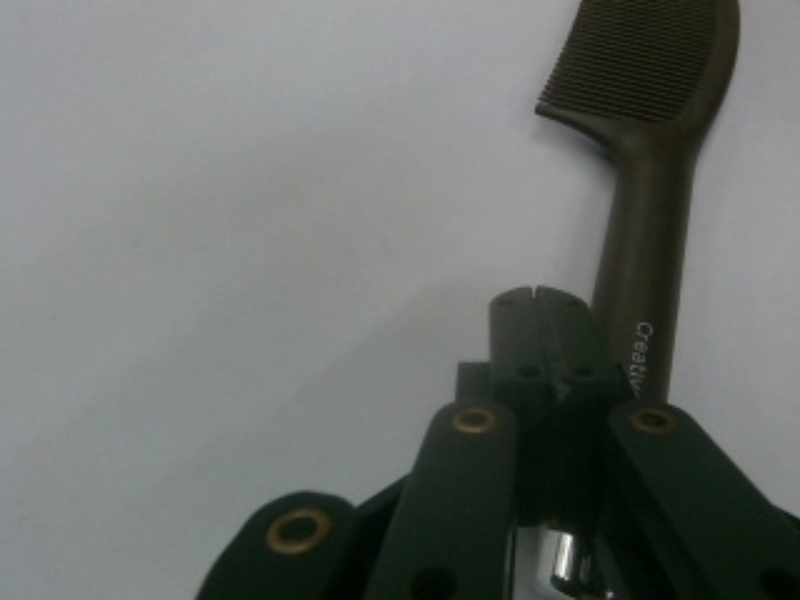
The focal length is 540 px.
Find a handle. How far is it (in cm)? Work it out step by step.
Position in the image: (641, 271)
Edge pixels: (601, 269), (678, 278)
Size in the image = sqrt((678 - 601)**2 + (278 - 269)**2) = 78 px
Actual size ~ 1.8 cm
Distance from the camera = focal length * actual size / size in the image = 540 * 1.8 / 78 = 12.5 cm
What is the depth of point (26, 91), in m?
0.15
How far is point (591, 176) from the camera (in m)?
0.15
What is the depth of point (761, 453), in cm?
12.1
